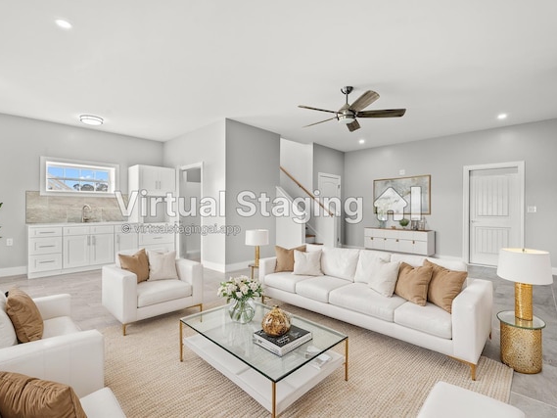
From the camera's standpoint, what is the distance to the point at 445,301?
2543 millimetres

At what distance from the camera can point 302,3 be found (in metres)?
2.47

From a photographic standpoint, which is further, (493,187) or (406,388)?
(493,187)

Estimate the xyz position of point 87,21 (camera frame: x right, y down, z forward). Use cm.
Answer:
(-175, -172, 264)

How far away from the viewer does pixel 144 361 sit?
2402mm

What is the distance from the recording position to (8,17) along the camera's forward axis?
2.57m

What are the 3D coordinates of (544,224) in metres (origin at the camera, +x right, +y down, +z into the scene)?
(5.01, 0.30, 5.70)

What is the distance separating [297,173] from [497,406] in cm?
708

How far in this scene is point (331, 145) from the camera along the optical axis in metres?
8.00

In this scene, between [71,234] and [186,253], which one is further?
[186,253]

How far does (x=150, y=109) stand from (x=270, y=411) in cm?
485

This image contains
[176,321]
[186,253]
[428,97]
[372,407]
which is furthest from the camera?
[186,253]

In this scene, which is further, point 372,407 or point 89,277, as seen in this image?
point 89,277

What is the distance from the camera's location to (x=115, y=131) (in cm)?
640

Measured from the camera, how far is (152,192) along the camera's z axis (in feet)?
22.0

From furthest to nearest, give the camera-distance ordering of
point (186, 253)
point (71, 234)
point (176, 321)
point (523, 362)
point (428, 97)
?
point (186, 253)
point (71, 234)
point (428, 97)
point (176, 321)
point (523, 362)

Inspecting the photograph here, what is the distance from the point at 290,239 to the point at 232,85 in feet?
11.5

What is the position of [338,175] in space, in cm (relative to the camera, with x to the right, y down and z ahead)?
(170, -96, 852)

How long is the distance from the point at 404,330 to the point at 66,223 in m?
5.90

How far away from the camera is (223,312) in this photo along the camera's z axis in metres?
2.68

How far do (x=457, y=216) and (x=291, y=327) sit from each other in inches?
237

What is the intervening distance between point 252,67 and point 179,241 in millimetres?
4496

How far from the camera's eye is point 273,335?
2.07 m
